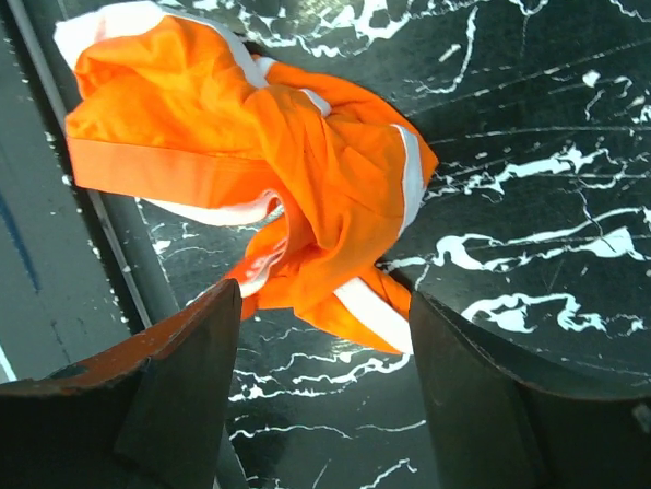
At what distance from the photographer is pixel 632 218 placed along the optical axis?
0.204 meters

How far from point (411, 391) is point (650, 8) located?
222mm

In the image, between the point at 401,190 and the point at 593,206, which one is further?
the point at 593,206

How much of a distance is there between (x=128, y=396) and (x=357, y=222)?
0.113 meters

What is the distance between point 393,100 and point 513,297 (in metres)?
0.121

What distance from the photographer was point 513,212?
21.6 centimetres

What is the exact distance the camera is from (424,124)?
0.708 ft

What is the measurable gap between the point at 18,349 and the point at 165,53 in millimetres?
262

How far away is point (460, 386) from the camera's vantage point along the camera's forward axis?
92mm

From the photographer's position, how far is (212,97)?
0.175 meters

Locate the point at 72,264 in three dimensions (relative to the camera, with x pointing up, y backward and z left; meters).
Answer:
(-0.013, -0.290, 0.173)

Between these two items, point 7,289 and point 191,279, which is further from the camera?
point 7,289

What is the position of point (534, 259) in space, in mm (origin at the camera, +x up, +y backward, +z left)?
(-8, -220, -108)

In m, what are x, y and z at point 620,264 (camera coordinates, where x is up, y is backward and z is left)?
(-0.010, -0.211, -0.147)

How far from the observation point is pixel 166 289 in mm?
291

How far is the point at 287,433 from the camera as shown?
287 millimetres

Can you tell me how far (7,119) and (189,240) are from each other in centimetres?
14.2

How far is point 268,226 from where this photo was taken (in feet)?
0.791

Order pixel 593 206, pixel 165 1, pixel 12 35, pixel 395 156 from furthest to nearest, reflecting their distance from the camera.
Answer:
pixel 12 35 → pixel 165 1 → pixel 593 206 → pixel 395 156

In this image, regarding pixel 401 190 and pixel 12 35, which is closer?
pixel 401 190

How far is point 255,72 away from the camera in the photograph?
0.191m

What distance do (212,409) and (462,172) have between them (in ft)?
0.539

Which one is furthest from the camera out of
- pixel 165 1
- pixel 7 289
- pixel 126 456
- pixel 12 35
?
pixel 7 289
